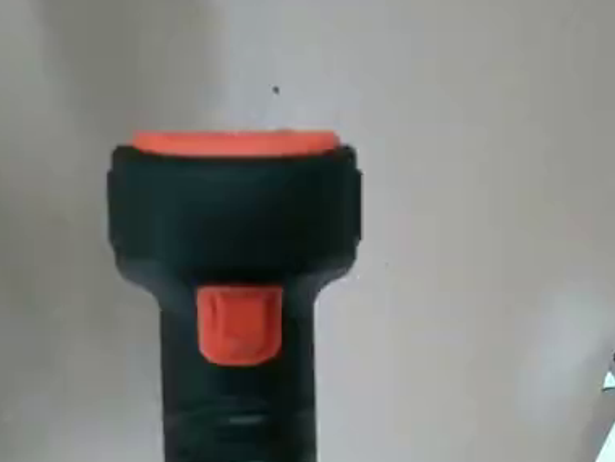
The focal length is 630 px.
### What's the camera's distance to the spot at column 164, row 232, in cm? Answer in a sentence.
The camera is separated from the spot at column 164, row 232 by 11.1 cm.

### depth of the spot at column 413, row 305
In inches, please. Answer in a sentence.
From the viewpoint of this photo, the spot at column 413, row 305 is 16.6 in away.

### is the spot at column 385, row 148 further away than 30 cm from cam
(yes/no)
Yes.

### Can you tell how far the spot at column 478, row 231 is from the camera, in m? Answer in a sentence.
The spot at column 478, row 231 lies at roughly 0.399 m from the camera.

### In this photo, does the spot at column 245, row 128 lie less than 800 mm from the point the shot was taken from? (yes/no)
Yes.

